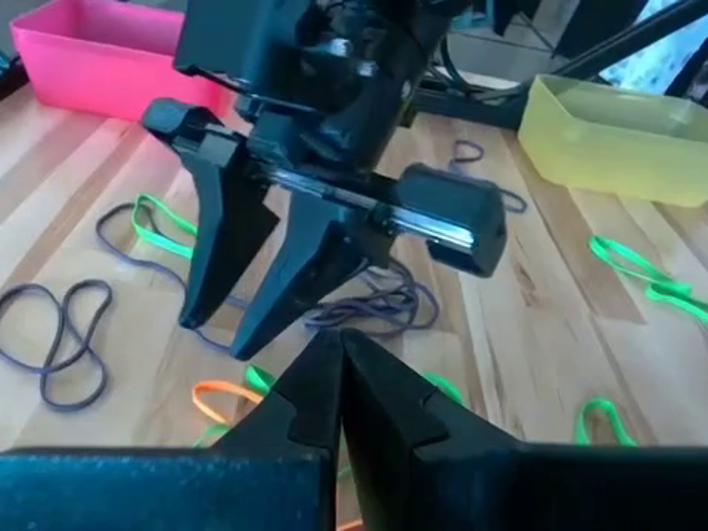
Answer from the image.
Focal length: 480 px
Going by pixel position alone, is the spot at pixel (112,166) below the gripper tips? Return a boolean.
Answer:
False
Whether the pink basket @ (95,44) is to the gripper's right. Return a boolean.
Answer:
False
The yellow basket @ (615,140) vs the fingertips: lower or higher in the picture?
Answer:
Higher
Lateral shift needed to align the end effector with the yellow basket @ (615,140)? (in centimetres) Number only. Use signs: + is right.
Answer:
27.3
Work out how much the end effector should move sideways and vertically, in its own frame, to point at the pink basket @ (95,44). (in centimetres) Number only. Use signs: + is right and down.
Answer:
[-18.3, -9.7]
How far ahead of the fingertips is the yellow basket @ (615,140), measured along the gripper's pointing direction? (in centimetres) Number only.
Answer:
34.4
